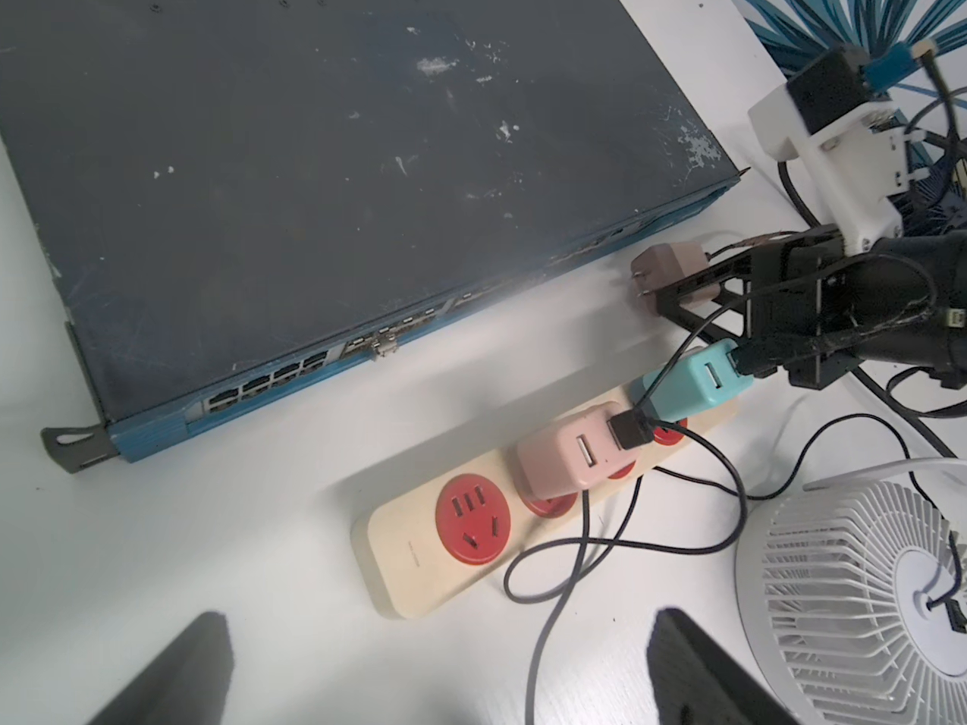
- Robot, how far forward along the approach axis is the power strip at (x=416, y=575) from your fingertips? Reply in plain English.
- About 3.4 inches, forward only.
- Lateral offset, tool tip to the power strip at (x=416, y=575)? Reply in plain English.
- Just about 0.3 inches left.
